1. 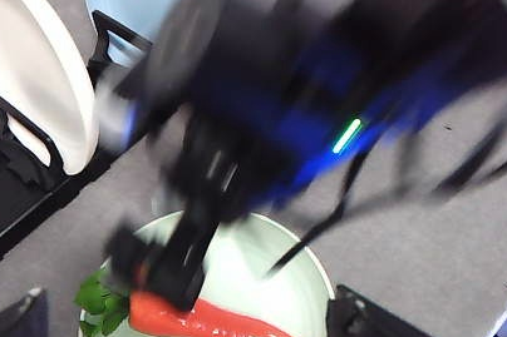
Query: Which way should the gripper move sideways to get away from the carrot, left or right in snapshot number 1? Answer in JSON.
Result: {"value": "right"}
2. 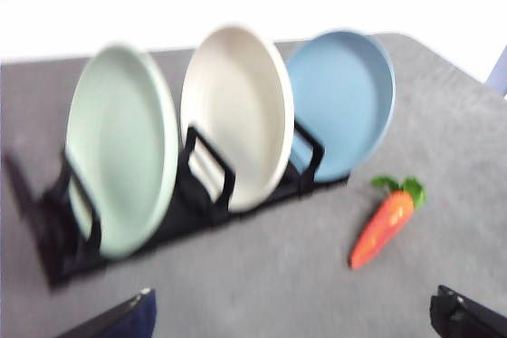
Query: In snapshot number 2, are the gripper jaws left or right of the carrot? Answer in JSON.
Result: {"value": "left"}
